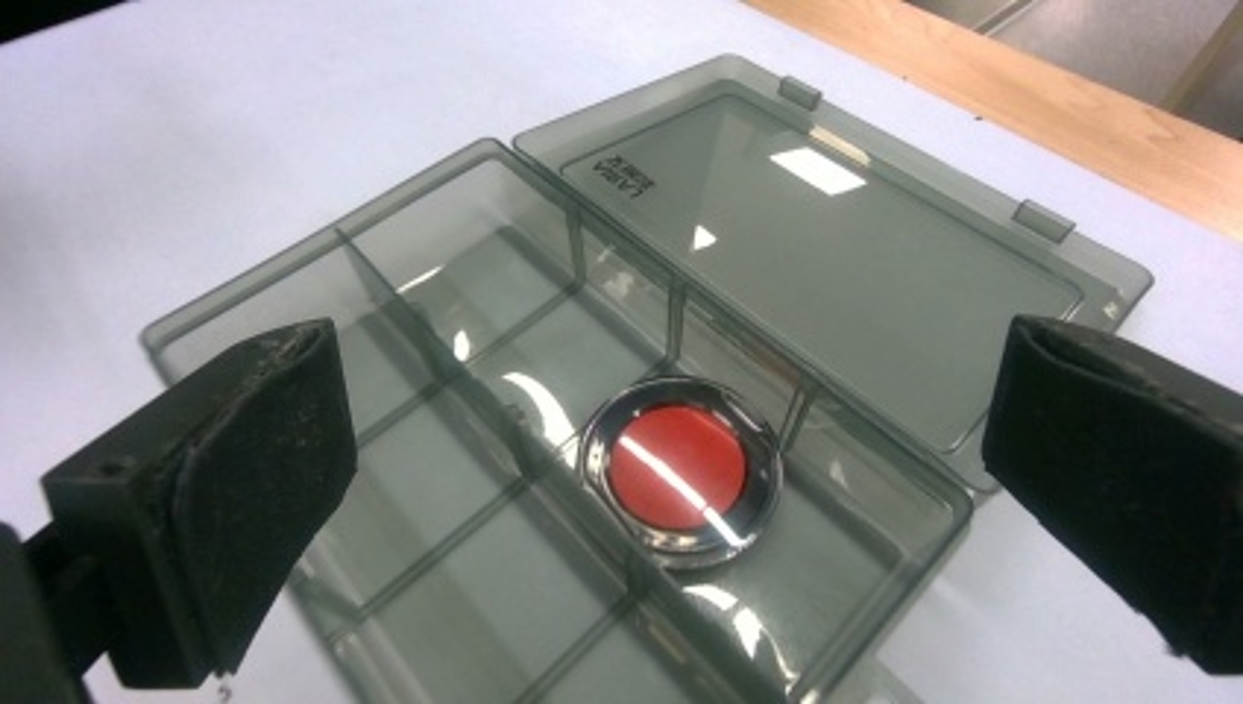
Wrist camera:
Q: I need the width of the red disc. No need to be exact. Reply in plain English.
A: A gripper closing on the red disc needs an opening of about 4 centimetres.
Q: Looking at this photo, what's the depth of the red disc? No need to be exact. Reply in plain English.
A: The red disc appears at a camera distance of 19 centimetres.
